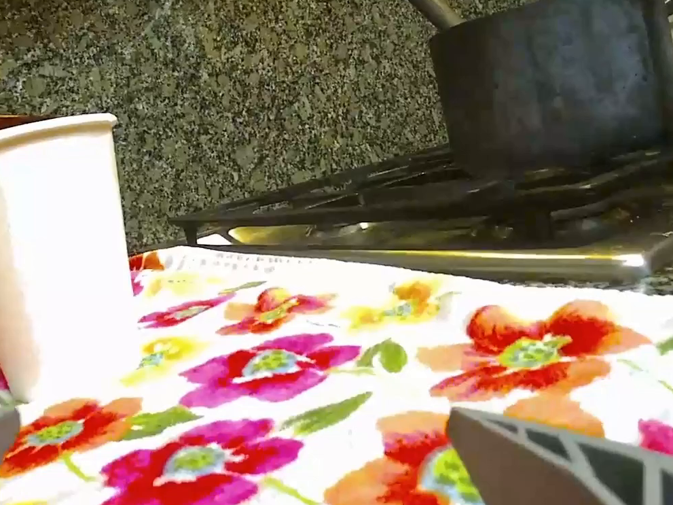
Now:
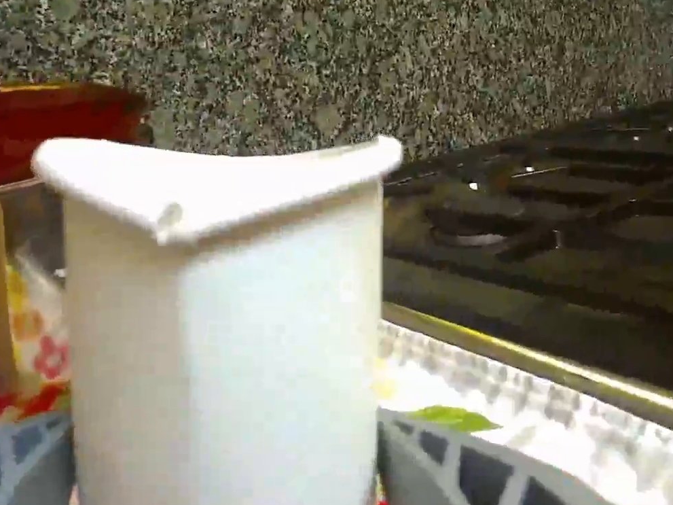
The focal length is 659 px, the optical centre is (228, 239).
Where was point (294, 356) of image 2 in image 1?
[83, 162]
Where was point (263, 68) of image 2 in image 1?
[188, 120]
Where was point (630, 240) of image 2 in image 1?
[410, 193]
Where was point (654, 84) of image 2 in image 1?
hidden
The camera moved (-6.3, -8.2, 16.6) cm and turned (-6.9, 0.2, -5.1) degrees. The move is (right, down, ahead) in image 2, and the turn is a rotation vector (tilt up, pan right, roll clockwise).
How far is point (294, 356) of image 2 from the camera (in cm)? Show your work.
Match in image 1: (83, 162)
Lens distortion: small
Without the rotation = (83, 162) rotated by (6.9, -0.2, 5.1) degrees = (88, 67)
Parallax in y = 67 − 356 = -289 px
Pixels from centre = 67 − 239 = -172 px
Depth = (focal length × move down − pixels from centre × move ahead) ÷ parallax = (659 × (-8.2) − (-172) × 16.6) ÷ (-289) = (-5403.8 − (-2855.2)) ÷ (-289) = -2548.6 ÷ (-289) = 8.8 cm
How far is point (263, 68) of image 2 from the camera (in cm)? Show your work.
Match in image 1: (188, 120)
Lens distortion: small
Without the rotation = (188, 120) rotated by (6.9, -0.2, 5.1) degrees = (199, 33)
Parallax in x = 199 − 263 = -64 px
Pixels from centre = 199 − 228 = -29 px
Depth = (focal length × move right − pixels from centre × move ahead) ÷ parallax = (659 × (-6.3) − (-29) × 16.6) ÷ (-64) = (-4151.7 − (-481.4)) ÷ (-64) = -3670.3 ÷ (-64) = 57.3 cm
